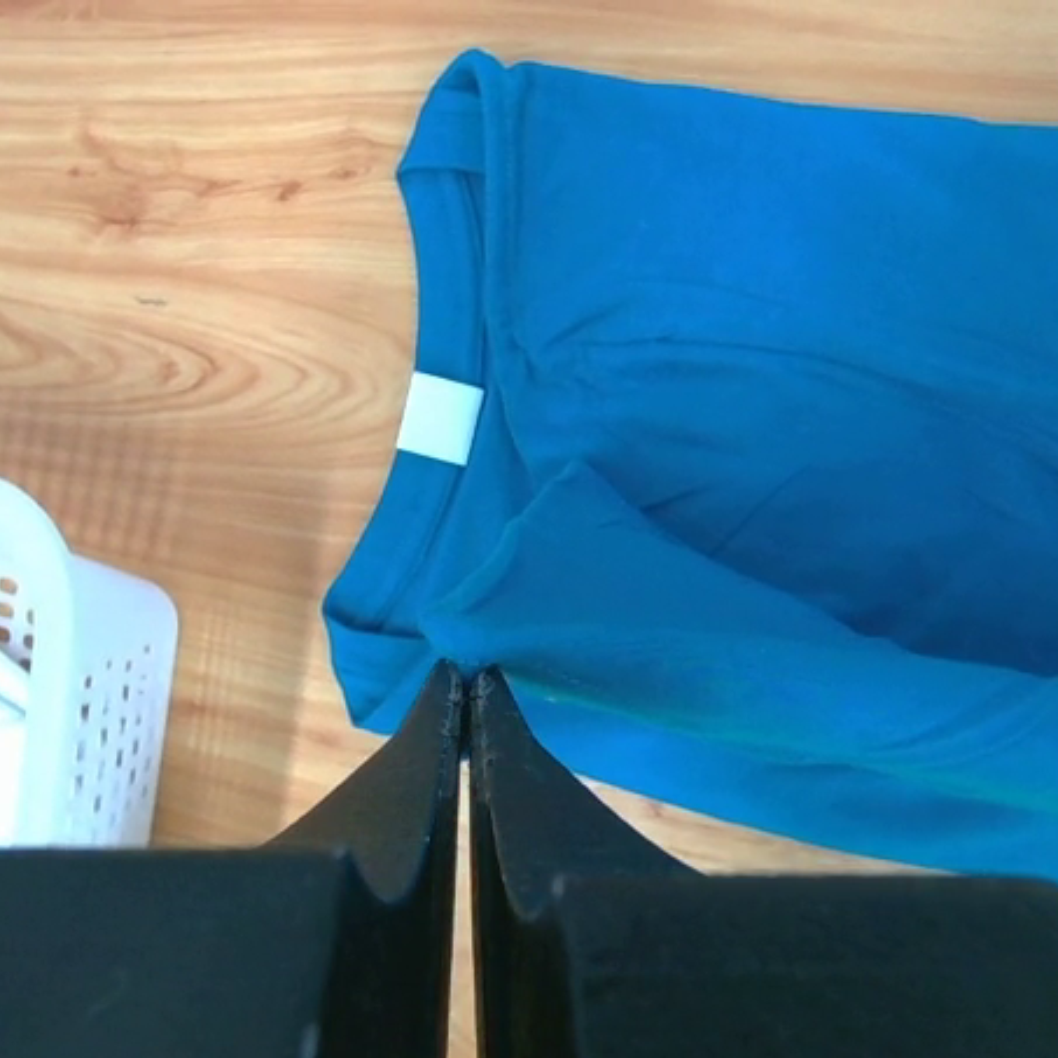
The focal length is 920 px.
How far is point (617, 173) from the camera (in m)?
0.28
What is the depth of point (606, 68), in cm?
28.4
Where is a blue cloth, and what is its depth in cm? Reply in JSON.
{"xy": [818, 531], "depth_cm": 26.7}
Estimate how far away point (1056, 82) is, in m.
0.25
